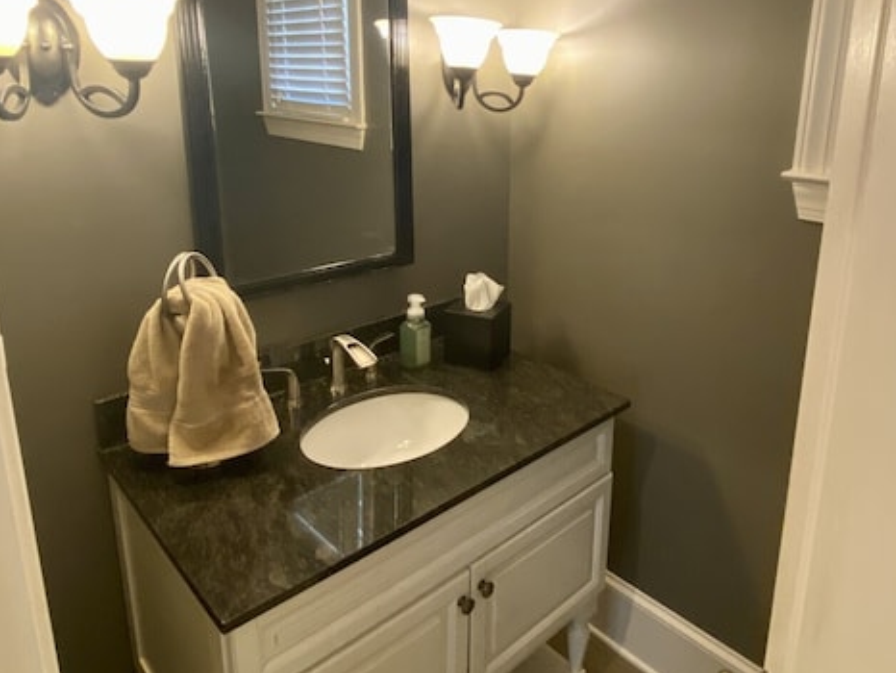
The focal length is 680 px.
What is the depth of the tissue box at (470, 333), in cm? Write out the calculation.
Endpoints: (437, 329), (511, 329)
True size ~ 18.7 cm
Apparent size = 511 - 437 = 74 px
Depth = focal length * true size / apparent size = 680 * 18.7 / 74 = 171.8 cm
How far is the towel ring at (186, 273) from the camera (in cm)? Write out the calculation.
Endpoints: (207, 256), (162, 302)
True size ~ 12.4 cm
Apparent size = sqrt((207 - 162)**2 + (302 - 256)**2) = 64 px
Depth = focal length * true size / apparent size = 680 * 12.4 / 64 = 131.8 cm
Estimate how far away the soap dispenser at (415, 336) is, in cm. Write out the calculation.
Endpoints: (415, 293), (415, 369)
True size ~ 18.9 cm
Apparent size = 369 - 293 = 76 px
Depth = focal length * true size / apparent size = 680 * 18.9 / 76 = 169.1 cm
